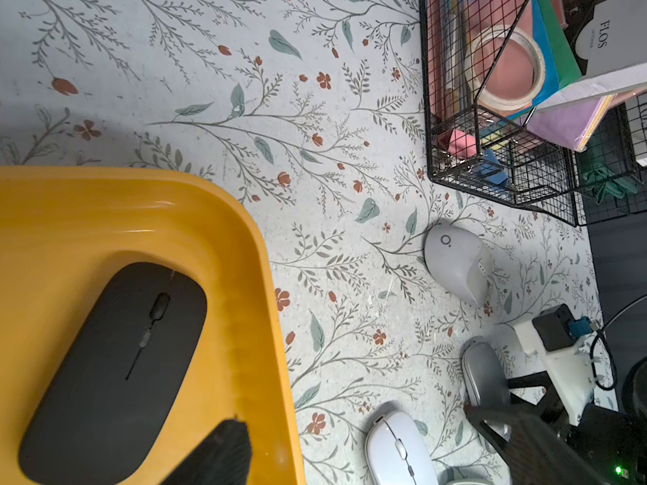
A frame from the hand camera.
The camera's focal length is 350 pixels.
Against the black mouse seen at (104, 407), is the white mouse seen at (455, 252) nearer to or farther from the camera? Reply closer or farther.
farther
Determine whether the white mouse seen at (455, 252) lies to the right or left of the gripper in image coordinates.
right
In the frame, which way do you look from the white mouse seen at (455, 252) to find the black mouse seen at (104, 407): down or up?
down
